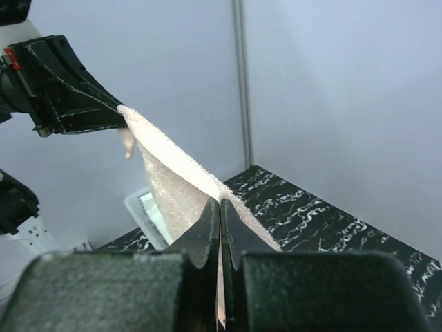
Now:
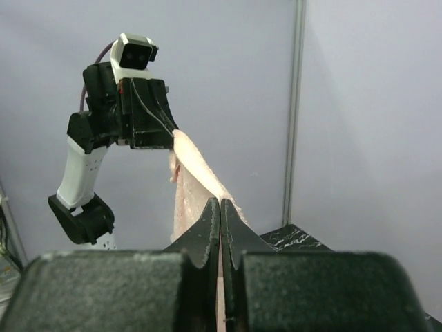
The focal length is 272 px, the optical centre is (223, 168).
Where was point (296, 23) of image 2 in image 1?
out of view
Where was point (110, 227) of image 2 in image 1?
[34, 210]
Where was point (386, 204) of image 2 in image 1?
[345, 133]
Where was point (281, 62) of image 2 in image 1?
out of view
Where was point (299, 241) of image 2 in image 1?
[263, 182]
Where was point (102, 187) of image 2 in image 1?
[26, 160]
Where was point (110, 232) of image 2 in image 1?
[36, 216]
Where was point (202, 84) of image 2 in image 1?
[122, 16]
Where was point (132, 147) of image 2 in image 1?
moved
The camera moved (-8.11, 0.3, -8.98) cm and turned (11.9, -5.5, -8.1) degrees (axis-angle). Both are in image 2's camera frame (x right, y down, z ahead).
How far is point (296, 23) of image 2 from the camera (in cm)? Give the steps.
In image 1: out of view, so can't triangulate
Depth by eye: about 100.1 cm
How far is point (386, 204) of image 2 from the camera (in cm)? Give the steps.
In image 1: (345, 133)
Lens distortion: small
Without the rotation = (345, 133) rotated by (-11.9, 5.5, 8.1) degrees = (378, 210)
Shift in x = 378 - 386 = -8 px, too small to triangulate
Depth by eye: about 84.2 cm
